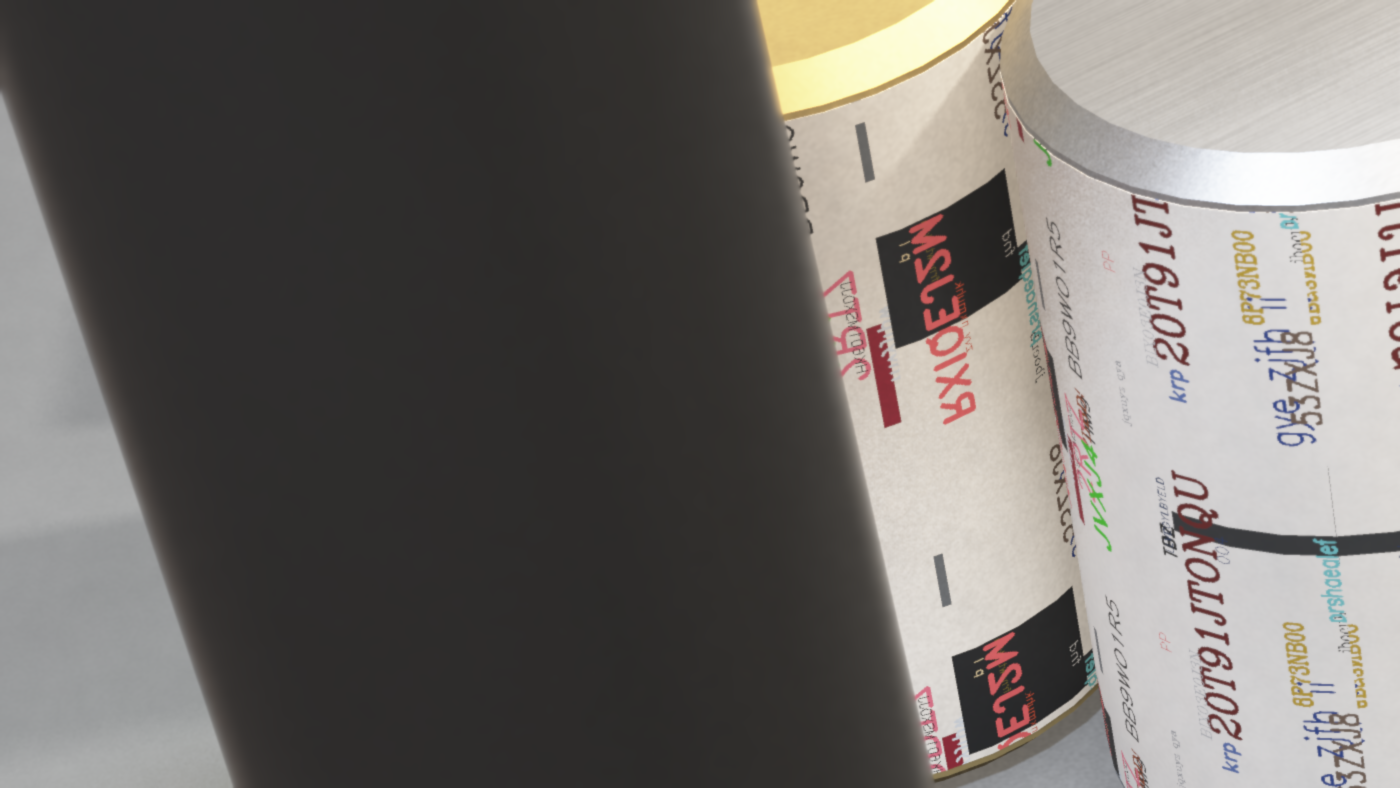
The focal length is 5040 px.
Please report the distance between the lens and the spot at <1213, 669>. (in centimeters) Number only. 59.3
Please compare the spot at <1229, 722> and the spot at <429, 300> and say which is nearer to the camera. spot at <429, 300>
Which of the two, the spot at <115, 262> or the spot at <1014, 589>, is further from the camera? spot at <1014, 589>
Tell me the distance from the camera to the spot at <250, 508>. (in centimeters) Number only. 28.1
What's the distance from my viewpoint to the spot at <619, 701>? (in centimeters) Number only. 28.7
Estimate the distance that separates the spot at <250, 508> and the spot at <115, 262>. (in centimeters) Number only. 1.6
